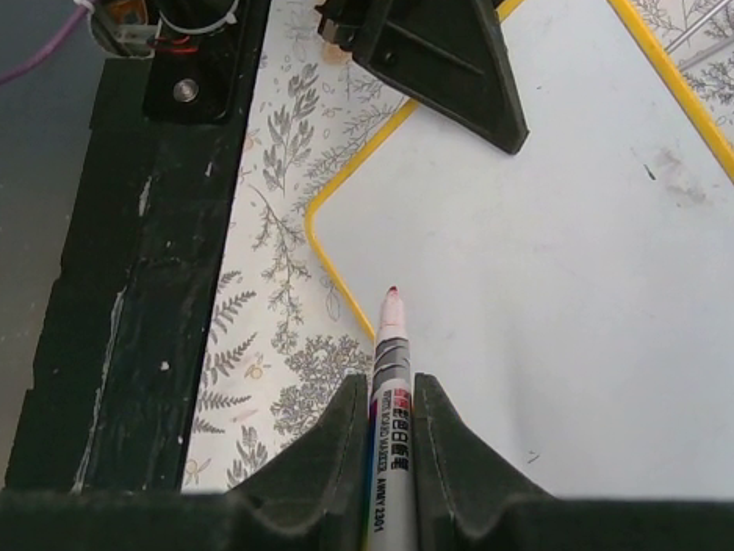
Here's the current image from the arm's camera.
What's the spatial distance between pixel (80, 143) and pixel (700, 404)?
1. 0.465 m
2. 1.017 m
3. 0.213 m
1
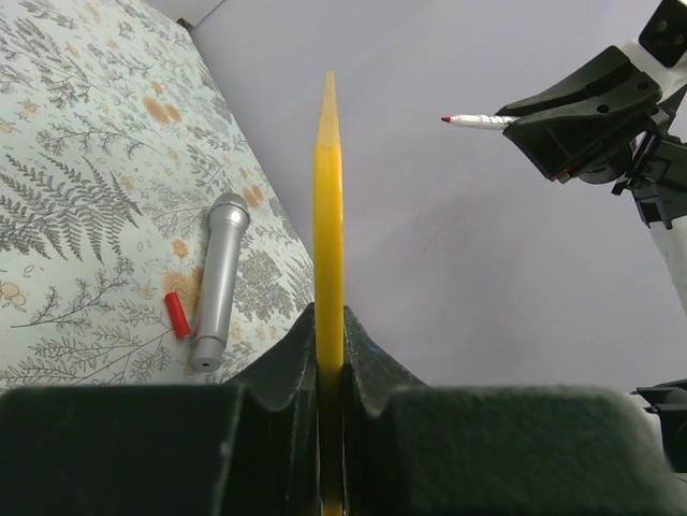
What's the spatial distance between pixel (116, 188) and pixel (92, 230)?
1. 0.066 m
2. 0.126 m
1
